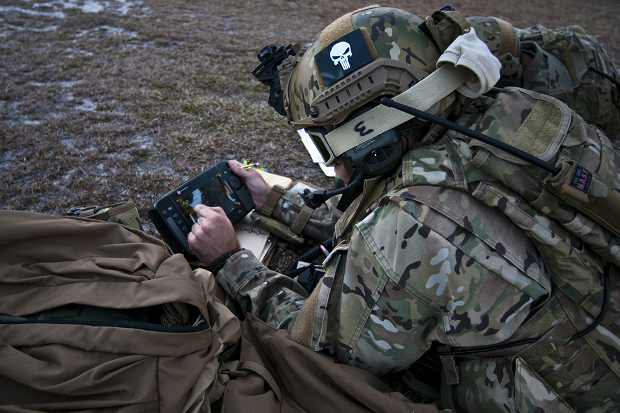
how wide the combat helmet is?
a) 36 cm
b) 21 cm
b

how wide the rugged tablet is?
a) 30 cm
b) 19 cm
b

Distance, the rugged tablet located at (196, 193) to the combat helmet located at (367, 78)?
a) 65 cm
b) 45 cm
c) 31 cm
b

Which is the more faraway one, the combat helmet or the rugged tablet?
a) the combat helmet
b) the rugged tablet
b

